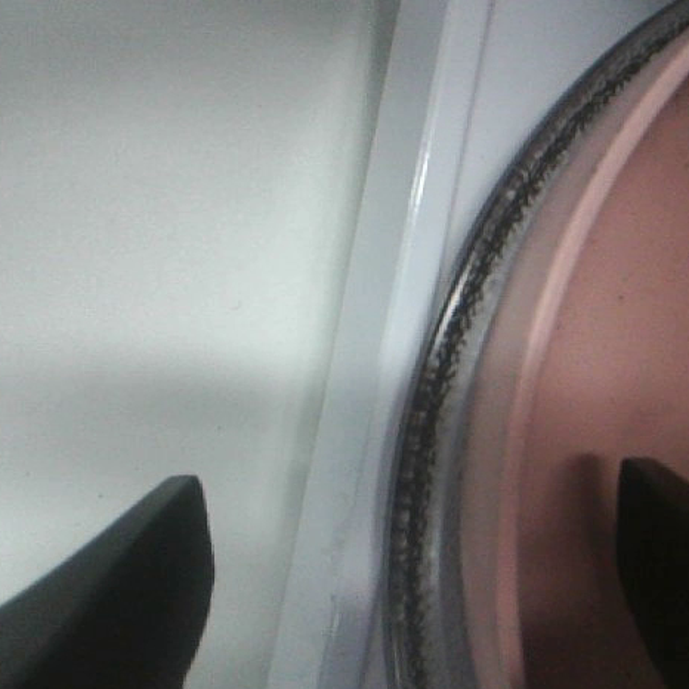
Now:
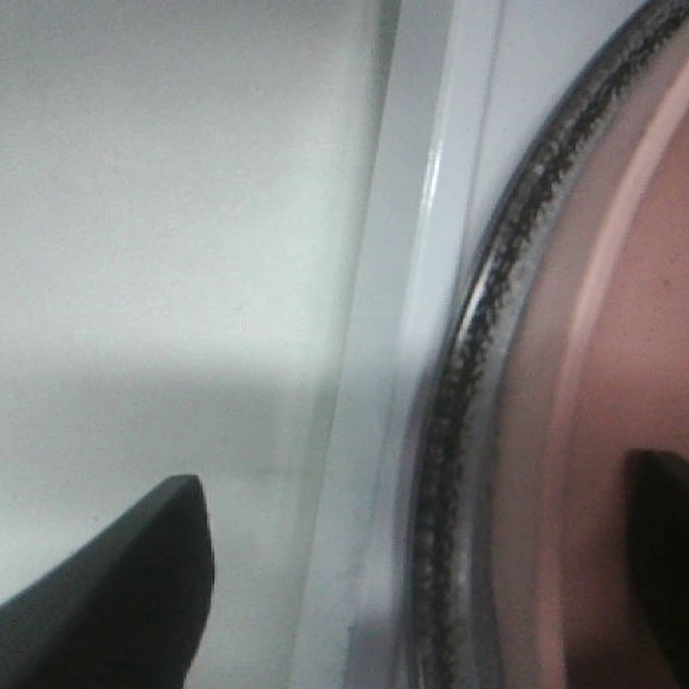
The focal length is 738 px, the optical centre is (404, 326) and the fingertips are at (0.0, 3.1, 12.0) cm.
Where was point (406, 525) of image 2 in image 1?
[385, 504]
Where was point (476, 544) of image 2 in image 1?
[447, 524]
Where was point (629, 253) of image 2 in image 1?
[583, 273]
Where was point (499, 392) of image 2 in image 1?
[469, 391]
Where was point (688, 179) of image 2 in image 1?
[639, 206]
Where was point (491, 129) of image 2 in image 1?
[471, 155]
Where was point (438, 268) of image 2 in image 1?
[420, 277]
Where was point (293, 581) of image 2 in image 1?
[281, 557]
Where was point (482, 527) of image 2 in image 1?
[452, 508]
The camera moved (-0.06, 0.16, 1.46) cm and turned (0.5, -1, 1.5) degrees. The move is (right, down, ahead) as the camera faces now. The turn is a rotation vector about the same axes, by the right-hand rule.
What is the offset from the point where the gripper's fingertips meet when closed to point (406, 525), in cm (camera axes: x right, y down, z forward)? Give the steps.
In image 1: (385, 504)
Lens distortion: small
Without the rotation = (385, 504) rotated by (-0.5, 1, -1.5) degrees = (403, 511)
Parallax in y = 511 − 525 = -14 px
Pixels from centre = 511 − 326 = 185 px
Depth = (focal length × move down − pixels from centre × move ahead) / parallax = (738 × 0.16 − 185 × 1.46) / (-14) = (118.08 − 270.1) / (-14) = -152.02 / (-14) = 10.9 cm
Right of the camera = (x − centre x) × depth / focal length = (406 − 404) × 10.9 / 738 = 0.0 cm
Down from the camera = (y − centre y) × depth / focal length = (525 − 326) × 10.9 / 738 = 2.9 cm
From the fingertips = (right, down, depth) − fingertips = (0.0, 2.9, 10.9) − (0.0, 3.1, 12.0) = (0.0, -0.2, -1.1) cm
Between the fingers? yes
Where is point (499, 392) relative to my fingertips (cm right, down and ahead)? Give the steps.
In image 1: (469, 391)
Lens distortion: small
Without the rotation = (469, 391) rotated by (-0.5, 1, -1.5) degrees = (484, 396)
Parallax in x = 484 − 499 = -15 px
Pixels from centre = 484 − 404 = 80 px
Depth = (focal length × move right − pixels from centre × move ahead) / parallax = (738 × (-0.06) − 80 × 1.46) / (-15) = (-44.28 − 116.8) / (-15) = -161.08 / (-15) = 10.7 cm
Right of the camera = (x − centre x) × depth / focal length = (499 − 404) × 10.7 / 738 = 1.4 cm
Down from the camera = (y − centre y) × depth / focal length = (392 − 326) × 10.7 / 738 = 1.0 cm
From the fingertips = (right, down, depth) − fingertips = (1.4, 1.0, 10.7) − (0.0, 3.1, 12.0) = (1.4, -2.1, -1.3) cm
Between the fingers? no
